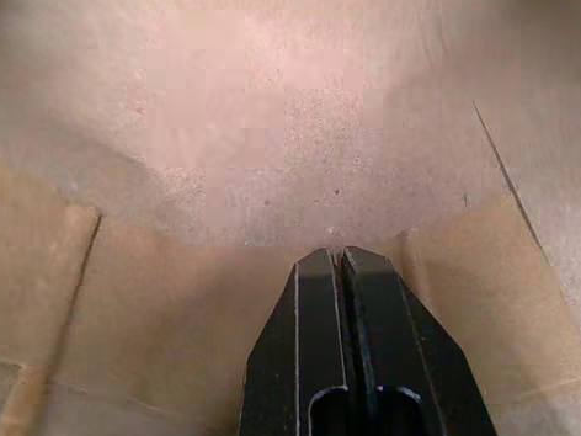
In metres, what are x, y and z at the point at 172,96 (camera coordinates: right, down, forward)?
(-0.033, -0.034, 0.137)

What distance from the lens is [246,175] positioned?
0.402 ft

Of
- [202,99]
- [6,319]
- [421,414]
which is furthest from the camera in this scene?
[202,99]

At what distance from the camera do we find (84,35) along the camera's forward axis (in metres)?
0.15

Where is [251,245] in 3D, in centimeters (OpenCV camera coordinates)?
(-0.9, 0.6, 11.1)

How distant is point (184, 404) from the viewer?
0.276ft

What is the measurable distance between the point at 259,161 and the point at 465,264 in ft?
0.18

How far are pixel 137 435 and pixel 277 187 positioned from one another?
0.209 ft

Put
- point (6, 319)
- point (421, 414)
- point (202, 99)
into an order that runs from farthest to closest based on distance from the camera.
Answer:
point (202, 99) → point (6, 319) → point (421, 414)

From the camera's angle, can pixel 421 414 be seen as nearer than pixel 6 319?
Yes

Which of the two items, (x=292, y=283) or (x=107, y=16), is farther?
(x=107, y=16)

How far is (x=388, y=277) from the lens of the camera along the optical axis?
8.0 cm

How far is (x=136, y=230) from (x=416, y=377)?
0.07 m

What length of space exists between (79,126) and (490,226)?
0.11m

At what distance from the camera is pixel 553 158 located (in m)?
0.12

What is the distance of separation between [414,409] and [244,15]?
0.13 meters

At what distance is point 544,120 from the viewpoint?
12.5 cm

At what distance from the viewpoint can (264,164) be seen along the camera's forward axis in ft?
0.41

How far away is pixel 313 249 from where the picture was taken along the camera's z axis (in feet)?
0.35

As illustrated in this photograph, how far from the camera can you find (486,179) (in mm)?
118

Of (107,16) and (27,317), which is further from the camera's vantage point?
(107,16)

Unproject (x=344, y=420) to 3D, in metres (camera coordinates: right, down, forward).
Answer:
(0.007, 0.026, 0.061)

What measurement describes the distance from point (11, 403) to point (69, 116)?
0.08 metres
